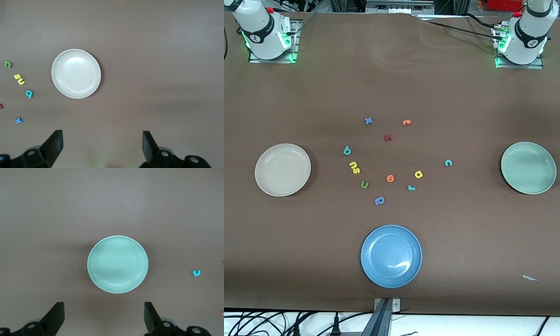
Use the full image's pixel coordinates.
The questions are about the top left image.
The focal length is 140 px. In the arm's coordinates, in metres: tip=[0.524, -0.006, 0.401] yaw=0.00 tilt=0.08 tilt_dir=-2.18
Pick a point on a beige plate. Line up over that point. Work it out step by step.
Beige plate: at (76, 73)
Where the gripper would land: (113, 81)
Offset right in the image ≈ -0.153 m
Offset up in the image ≈ 0.033 m
Image right, in the arm's axes = (cos(yaw), sin(yaw)) = (cos(0.00), sin(0.00)) = (1.000, 0.000)
Image up, in the arm's axes = (-sin(yaw), cos(yaw)) = (0.000, 1.000)
Move = offset right · image right + offset up · image up = -0.153 · (1.000, 0.000) + 0.033 · (0.000, 1.000) = (-0.153, 0.033) m
New position = tip + move = (0.524, -0.006) + (-0.153, 0.033) = (0.371, 0.027) m
Length of the move = √((-0.153)² + 0.033²) = 0.157 m
Lined up before moving (within 0.02 m)? 0.157 ≥ 0.02, so no
